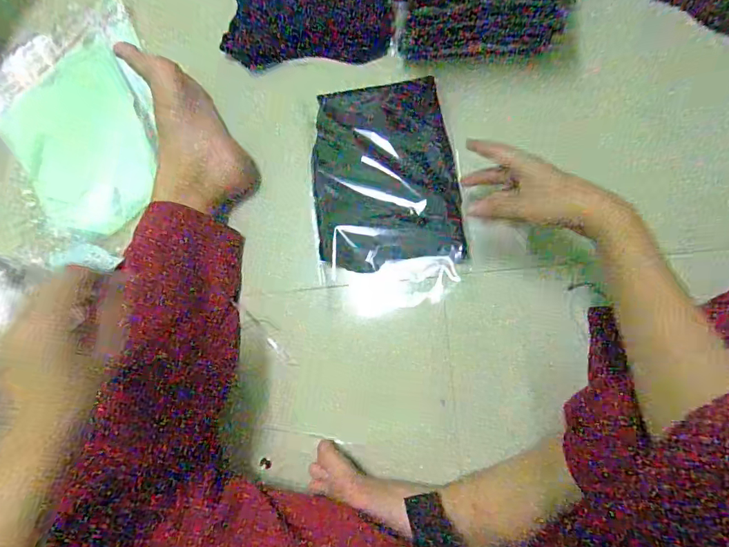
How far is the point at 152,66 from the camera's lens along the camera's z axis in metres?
0.486

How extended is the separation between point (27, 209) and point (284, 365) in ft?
1.297

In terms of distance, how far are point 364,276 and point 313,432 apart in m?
0.170

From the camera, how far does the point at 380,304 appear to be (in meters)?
0.496

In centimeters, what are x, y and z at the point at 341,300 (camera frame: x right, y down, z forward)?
(-2.5, 2.9, 49.8)

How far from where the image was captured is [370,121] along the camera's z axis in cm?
50.9

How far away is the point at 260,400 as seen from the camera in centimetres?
48.5

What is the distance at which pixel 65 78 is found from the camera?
23.09 inches

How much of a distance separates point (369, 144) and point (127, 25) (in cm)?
35.2

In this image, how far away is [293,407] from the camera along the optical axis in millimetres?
485

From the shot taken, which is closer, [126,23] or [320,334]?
[320,334]

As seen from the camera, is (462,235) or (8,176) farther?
(8,176)

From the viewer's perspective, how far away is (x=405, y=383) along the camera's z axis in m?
0.485

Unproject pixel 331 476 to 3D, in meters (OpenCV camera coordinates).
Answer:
(-0.033, 0.199, 0.455)

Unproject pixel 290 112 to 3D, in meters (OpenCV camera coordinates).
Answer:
(-0.085, -0.183, 0.530)

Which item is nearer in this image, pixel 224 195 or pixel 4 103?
pixel 224 195

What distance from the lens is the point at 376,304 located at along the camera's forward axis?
0.496 meters

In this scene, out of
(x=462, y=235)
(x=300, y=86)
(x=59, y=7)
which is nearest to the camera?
(x=462, y=235)

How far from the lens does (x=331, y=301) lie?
49.9cm

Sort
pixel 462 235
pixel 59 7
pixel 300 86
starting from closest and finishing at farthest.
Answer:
pixel 462 235
pixel 300 86
pixel 59 7

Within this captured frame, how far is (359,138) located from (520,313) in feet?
0.821

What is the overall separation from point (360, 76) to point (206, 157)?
0.630 feet

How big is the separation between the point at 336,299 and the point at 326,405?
0.364 feet
